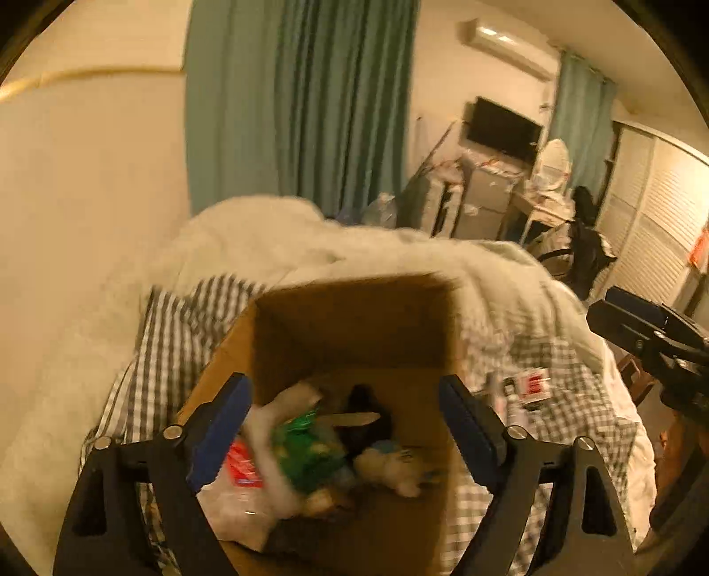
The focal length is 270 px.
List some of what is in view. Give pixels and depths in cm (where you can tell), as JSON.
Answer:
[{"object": "white duvet", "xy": [310, 239], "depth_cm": 62.8}, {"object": "green packet", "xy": [306, 452]}, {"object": "pale comb", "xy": [350, 419]}, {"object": "checked cloth", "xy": [173, 337], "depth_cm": 34.8}, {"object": "open cardboard box", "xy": [355, 324], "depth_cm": 28.9}]

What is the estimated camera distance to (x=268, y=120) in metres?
1.282

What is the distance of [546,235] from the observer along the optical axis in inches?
60.66

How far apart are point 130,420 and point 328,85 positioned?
2.399 metres

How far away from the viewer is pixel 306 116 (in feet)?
6.095

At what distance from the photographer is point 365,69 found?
1.565m

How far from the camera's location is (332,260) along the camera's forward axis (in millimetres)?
551

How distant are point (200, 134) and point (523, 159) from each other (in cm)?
248.9

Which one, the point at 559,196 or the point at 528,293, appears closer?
the point at 528,293

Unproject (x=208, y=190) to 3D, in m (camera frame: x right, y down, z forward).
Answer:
(-0.542, -0.441, 0.911)

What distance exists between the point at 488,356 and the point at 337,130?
2203 mm

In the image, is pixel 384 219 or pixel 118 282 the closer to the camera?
pixel 118 282

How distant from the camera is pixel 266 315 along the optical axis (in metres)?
0.293

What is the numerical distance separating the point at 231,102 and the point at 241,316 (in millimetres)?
1126

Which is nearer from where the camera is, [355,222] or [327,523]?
[327,523]

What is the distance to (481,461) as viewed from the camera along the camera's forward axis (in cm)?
6.9

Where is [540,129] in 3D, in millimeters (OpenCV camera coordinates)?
(1755, -1557, 1590)

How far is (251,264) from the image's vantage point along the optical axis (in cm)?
54.9
